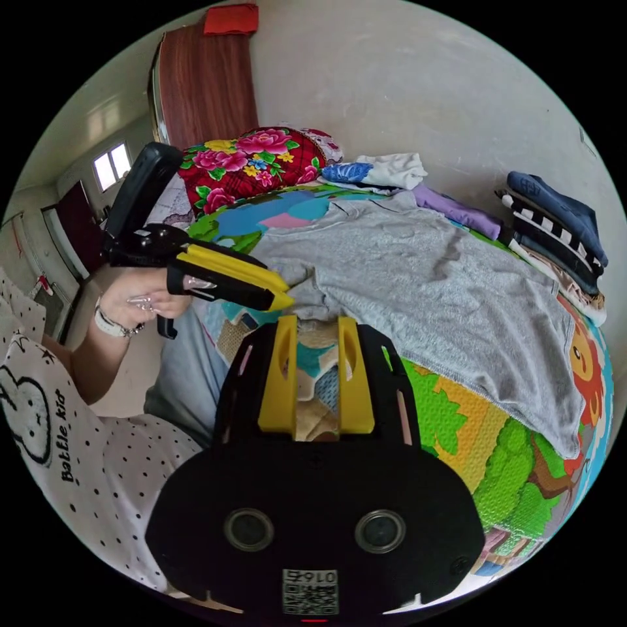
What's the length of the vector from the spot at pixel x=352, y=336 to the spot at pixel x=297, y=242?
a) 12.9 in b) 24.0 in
a

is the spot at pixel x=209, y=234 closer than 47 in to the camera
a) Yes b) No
a

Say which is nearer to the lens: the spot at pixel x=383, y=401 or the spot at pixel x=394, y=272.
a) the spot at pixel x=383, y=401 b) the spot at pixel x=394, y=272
a

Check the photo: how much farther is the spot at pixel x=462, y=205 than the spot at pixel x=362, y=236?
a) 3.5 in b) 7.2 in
b

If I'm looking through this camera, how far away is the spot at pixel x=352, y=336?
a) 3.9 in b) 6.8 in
a

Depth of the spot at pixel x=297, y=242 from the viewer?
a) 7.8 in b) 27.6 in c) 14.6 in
c

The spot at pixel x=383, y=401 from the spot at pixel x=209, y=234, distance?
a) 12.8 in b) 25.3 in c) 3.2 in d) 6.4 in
b

